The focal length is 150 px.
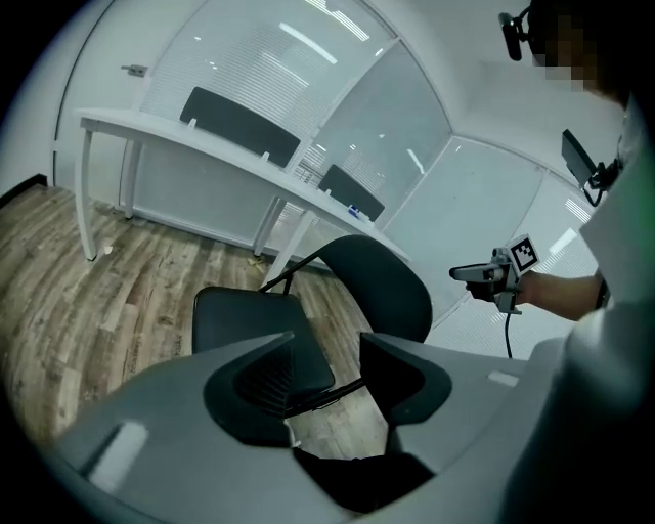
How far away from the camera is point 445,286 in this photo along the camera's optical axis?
3.842 ft

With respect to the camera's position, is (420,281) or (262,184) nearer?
(420,281)

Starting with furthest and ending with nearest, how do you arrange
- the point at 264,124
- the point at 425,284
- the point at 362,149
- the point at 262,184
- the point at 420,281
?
the point at 425,284 → the point at 362,149 → the point at 264,124 → the point at 262,184 → the point at 420,281

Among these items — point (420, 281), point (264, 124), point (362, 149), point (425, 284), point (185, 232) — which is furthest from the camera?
point (425, 284)

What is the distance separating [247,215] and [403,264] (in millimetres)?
1213

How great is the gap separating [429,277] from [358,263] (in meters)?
1.21

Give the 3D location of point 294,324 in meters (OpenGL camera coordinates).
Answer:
(-0.110, -0.225, -0.512)

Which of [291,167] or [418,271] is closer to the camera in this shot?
[291,167]

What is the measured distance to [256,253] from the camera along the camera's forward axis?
1.31 m

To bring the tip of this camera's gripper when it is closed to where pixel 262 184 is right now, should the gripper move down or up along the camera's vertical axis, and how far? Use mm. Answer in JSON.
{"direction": "up", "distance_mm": 354}

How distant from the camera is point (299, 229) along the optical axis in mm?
754

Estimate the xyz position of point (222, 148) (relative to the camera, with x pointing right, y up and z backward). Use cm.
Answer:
(-41.0, 44.8, -46.3)

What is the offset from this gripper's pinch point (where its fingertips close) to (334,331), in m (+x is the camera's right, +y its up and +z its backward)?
(0.060, -0.502, -1.041)

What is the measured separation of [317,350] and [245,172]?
2.251ft

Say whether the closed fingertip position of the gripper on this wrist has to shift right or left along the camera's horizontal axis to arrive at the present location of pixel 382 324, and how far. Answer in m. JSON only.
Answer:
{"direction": "right", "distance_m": 0.141}

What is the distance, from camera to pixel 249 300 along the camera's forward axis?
1.565 feet

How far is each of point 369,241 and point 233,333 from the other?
1.653ft

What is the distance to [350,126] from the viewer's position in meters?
0.97

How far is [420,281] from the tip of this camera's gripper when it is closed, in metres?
0.37

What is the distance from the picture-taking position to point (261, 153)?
0.87m

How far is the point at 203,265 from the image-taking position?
0.89 metres

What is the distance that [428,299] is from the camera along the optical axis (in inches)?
13.67

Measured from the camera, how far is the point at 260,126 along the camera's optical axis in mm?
752

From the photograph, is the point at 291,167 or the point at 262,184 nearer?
the point at 262,184

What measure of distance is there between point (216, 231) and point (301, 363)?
124.7cm

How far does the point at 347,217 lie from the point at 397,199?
114.3 centimetres

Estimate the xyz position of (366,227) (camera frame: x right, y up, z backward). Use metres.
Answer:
(0.284, 0.229, -1.023)
